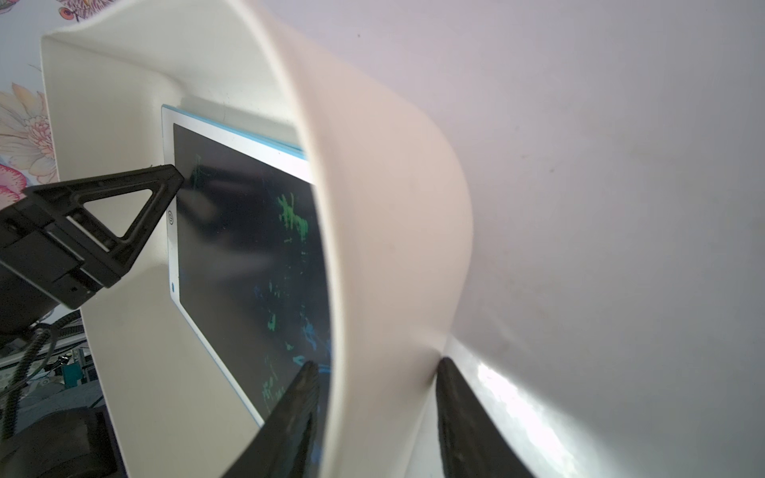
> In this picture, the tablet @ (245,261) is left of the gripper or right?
left
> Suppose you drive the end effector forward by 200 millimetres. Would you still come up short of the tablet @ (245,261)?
no
